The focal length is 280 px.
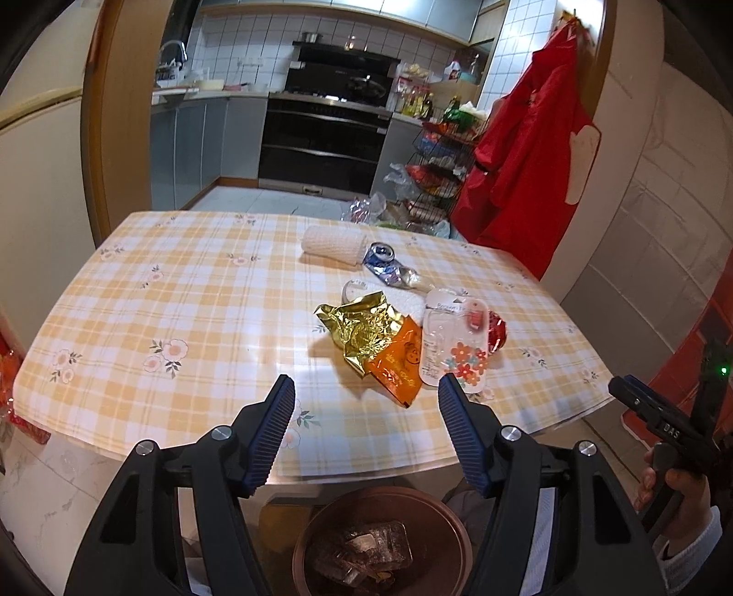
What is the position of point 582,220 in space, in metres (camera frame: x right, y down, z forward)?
(0.806, -0.312, 0.779)

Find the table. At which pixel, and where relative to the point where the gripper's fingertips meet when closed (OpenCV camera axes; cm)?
(183, 312), offset (-27.1, -2.3, 23.0)

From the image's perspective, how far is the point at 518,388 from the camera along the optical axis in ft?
1.348

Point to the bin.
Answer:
[321, 527]

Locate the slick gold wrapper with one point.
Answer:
[360,328]

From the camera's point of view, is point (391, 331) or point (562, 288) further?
point (562, 288)

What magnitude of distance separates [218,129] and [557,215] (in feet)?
6.779

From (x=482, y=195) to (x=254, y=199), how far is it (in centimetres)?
156.6

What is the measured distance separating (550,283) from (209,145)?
2128mm

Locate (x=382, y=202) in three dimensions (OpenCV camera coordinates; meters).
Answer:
(0.109, -0.617, 1.625)

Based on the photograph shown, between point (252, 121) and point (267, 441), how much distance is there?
2.200 metres

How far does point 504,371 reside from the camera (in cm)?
43.5

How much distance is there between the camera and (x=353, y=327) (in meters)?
0.385

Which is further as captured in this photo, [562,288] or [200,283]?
[562,288]

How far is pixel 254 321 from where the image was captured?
38.8 cm

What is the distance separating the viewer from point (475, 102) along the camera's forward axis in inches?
53.80

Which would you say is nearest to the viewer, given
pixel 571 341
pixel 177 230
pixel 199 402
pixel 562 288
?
pixel 199 402

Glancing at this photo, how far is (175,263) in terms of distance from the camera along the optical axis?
17.07 inches

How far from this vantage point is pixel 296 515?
467 millimetres

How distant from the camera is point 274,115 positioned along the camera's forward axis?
5.281 ft
